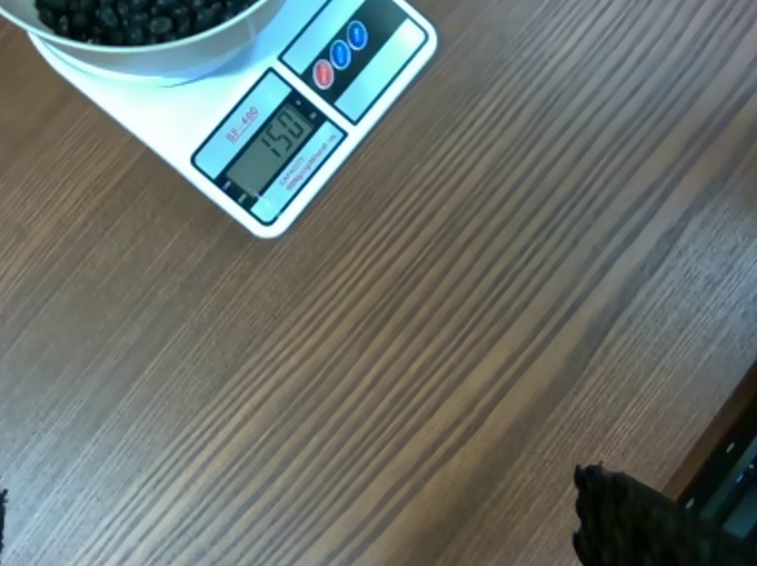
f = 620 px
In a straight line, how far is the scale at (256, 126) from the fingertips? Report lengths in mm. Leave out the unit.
258
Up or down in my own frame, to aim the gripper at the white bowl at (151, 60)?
up
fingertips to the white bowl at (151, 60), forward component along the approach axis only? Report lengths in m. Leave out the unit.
0.205
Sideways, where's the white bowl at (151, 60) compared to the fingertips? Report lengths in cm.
left 6.5
